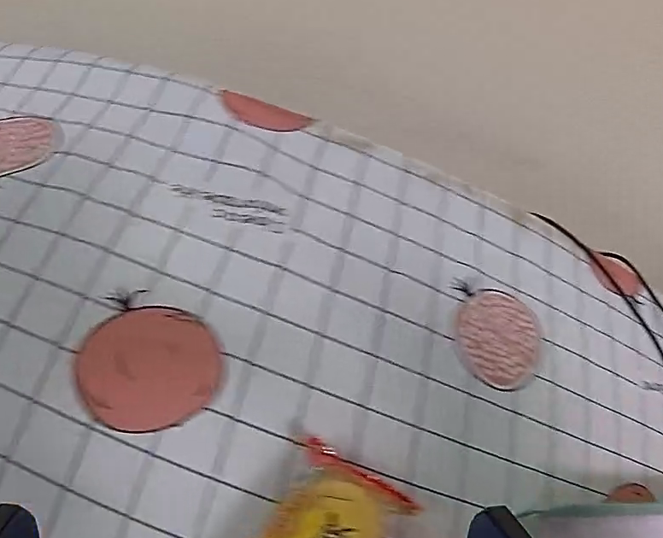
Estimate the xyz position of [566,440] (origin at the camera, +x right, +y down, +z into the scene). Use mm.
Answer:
(140, 92, 274)

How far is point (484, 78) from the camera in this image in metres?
0.360

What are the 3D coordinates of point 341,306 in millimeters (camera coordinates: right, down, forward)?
(5, 19, 276)

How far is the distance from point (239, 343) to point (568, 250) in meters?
0.262

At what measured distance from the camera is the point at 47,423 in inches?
7.62

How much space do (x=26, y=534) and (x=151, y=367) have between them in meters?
0.143

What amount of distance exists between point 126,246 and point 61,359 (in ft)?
0.232

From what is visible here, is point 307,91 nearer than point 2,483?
No

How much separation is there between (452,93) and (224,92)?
6.51 inches

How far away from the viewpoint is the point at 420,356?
0.895 feet

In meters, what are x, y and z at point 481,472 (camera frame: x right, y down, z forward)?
(0.078, 0.099, 0.244)

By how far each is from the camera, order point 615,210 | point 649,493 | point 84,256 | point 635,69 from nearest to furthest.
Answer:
point 84,256 < point 649,493 < point 635,69 < point 615,210

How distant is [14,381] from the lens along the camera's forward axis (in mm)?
199

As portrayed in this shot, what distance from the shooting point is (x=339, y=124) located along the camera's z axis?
409 millimetres

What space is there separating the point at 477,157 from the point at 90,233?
11.60 inches

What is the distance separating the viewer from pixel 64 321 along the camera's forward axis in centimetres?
22.4

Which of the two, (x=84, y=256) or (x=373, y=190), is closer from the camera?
(x=84, y=256)

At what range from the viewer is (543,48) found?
33.2cm

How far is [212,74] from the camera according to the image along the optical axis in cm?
39.3

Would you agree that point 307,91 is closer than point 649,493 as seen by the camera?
No

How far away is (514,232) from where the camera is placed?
1.180 ft

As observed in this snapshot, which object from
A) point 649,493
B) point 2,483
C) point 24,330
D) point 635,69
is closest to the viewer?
point 2,483

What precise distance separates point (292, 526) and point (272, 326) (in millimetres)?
103
